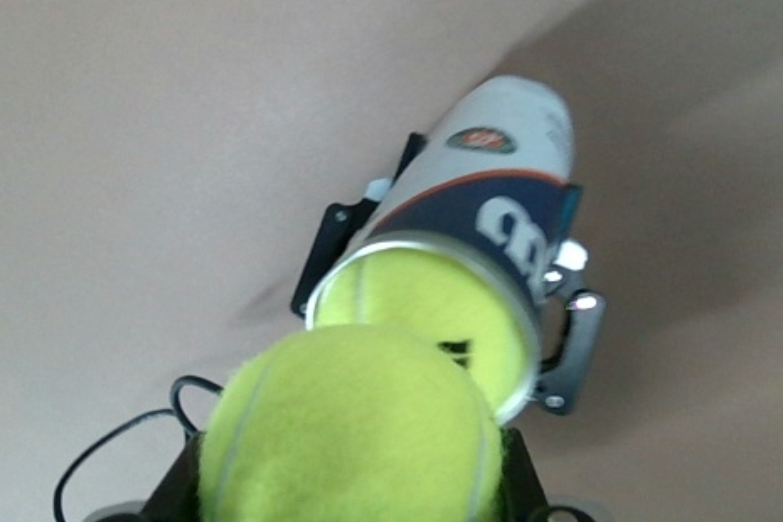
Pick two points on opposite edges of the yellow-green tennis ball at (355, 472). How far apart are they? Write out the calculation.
Actual size ≈ 5.8 cm
Edge pixels: (201, 472), (499, 472)
Apparent size = 499 - 201 = 298 px
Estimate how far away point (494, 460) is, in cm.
12.9
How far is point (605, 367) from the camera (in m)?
0.442
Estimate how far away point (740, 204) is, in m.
0.364
